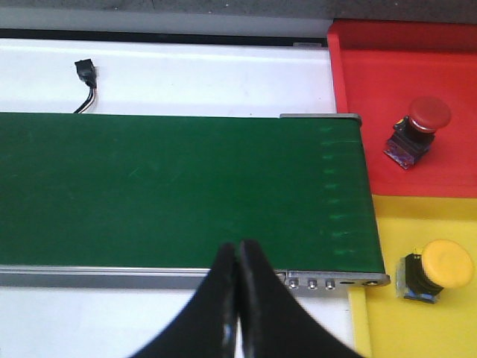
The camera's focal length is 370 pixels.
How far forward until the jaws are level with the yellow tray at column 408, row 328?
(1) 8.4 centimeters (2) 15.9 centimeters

2

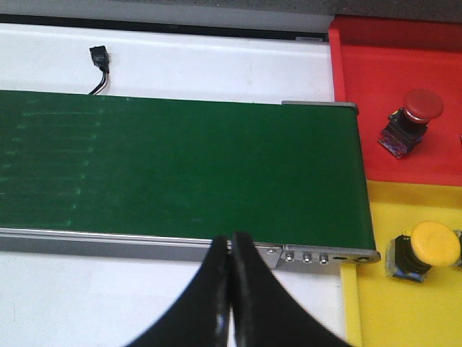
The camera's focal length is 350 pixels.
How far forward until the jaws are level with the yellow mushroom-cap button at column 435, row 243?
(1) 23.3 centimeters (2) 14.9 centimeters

2

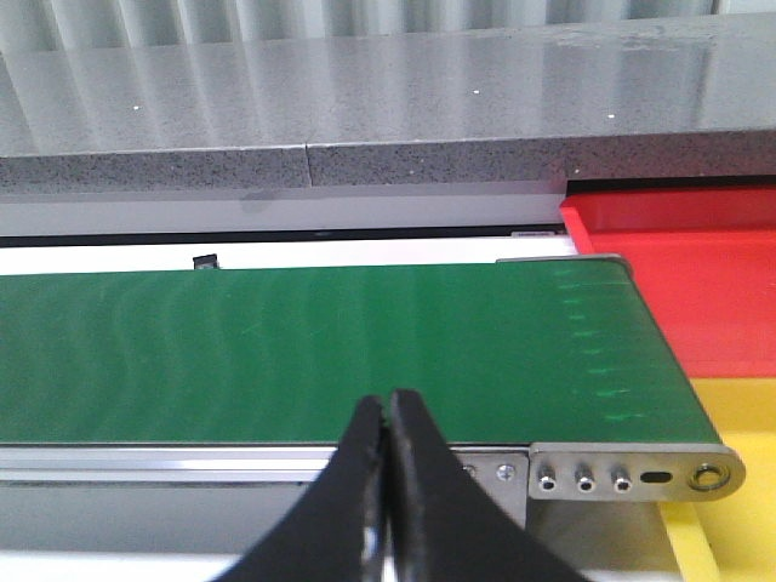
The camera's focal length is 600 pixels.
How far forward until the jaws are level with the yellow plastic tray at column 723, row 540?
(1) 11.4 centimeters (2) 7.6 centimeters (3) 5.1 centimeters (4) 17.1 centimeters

1

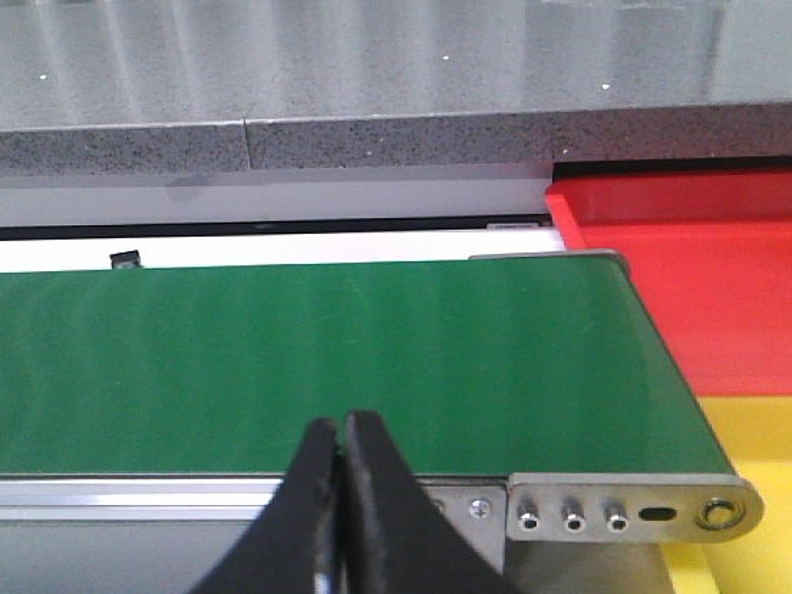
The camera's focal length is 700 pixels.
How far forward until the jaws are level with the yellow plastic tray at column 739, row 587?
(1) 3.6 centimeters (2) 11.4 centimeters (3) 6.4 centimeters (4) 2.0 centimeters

2

